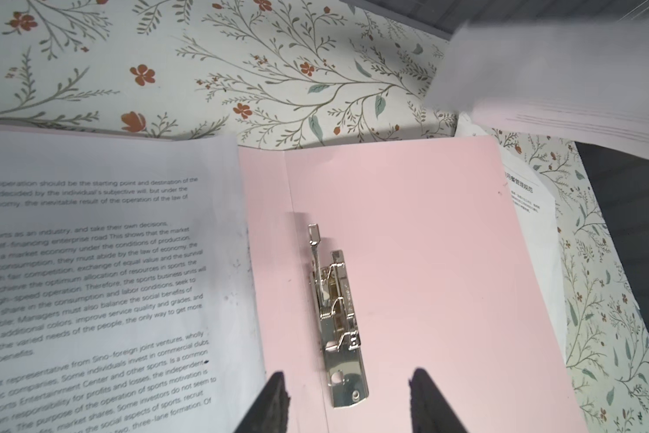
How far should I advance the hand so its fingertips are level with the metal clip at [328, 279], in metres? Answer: I'd say 0.131 metres.
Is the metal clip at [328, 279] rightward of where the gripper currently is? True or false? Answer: False
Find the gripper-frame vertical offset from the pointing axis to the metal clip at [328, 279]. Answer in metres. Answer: It's 0.060 metres down in the gripper's frame.
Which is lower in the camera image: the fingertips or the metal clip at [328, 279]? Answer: In the camera image, the fingertips appear lower than the metal clip at [328, 279].
